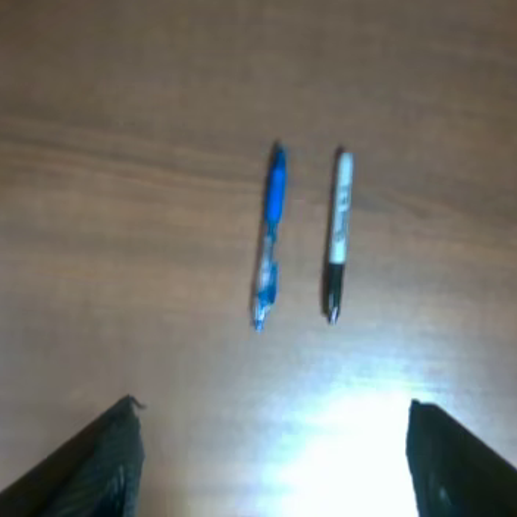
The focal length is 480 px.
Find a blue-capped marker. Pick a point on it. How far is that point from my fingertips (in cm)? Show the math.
Where the fingertips would meet: pixel (276, 425), depth ≈ 9.5 cm
Blue-capped marker: pixel (268, 276), depth ≈ 37.8 cm
Ahead = object depth - fingertip depth = 37.8 - 9.5 = 28.3 cm
Right of the fingertips ≈ -0.7 cm
Down from the fingertips ≈ -1.4 cm
Straight-line distance = √(ahead² + right² + down²) = √(28.3² + (-0.7)² + (-1.4)²) = 28.3 cm
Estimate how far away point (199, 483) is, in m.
0.40
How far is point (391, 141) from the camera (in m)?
0.39
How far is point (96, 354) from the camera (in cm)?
36.8
